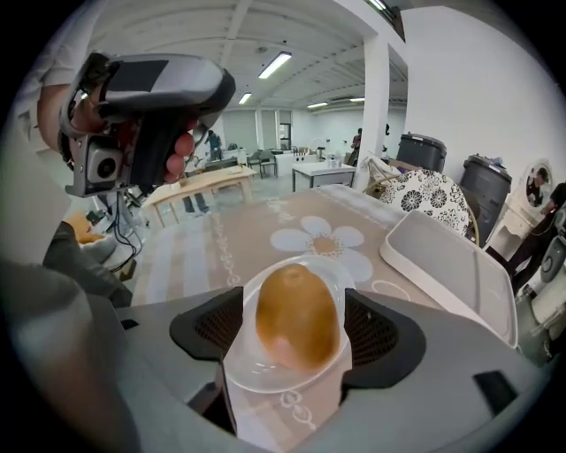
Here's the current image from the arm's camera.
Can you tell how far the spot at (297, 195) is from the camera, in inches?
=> 16.0
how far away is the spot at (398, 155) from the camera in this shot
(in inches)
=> 49.9
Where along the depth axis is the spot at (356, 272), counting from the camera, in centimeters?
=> 17.4
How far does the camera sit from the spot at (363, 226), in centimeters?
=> 26.3
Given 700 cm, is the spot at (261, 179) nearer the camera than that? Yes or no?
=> yes
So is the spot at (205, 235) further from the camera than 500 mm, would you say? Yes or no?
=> no
